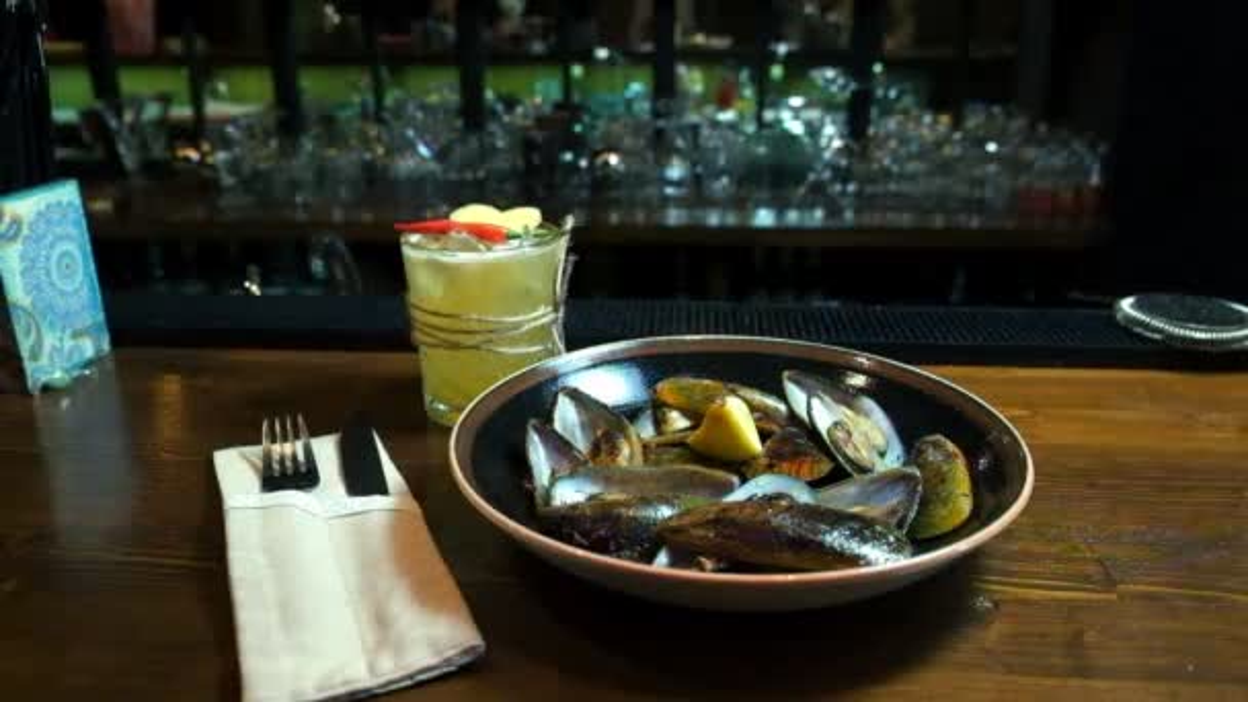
In reality, the drinking glass is 9.2 cm wide.
The width of the knife is 1.9 cm.
Judging from the image, the red garnish is about 5.6 cm long.
Of the mussel shell at column 785, row 534 and the red garnish, nearest the camera position is the mussel shell.
The span of the mussel shell at column 785, row 534 along its longest direction is 9.9 cm.
